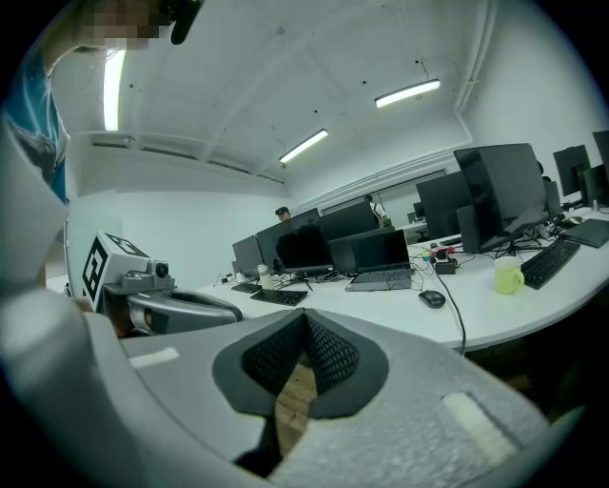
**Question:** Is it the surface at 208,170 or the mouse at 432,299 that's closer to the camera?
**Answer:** The mouse at 432,299 is closer to the camera.

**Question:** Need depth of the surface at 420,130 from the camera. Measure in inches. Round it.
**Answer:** About 83 inches from the camera.

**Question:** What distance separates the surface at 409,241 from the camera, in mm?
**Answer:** It's 2788 millimetres away.

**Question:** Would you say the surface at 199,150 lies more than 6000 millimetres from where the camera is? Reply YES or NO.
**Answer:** NO

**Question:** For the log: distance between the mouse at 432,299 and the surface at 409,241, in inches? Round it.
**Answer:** That's roughly 123 inches.

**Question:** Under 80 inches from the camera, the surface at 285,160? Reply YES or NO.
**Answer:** NO

